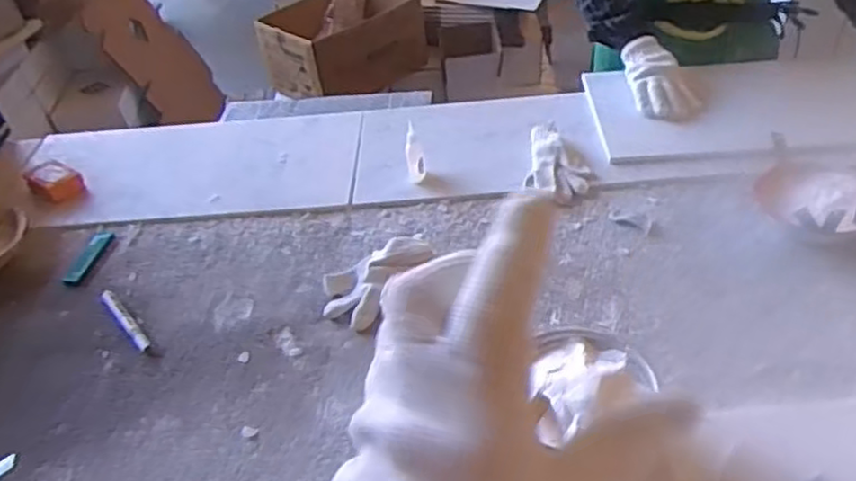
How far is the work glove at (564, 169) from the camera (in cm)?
111.9
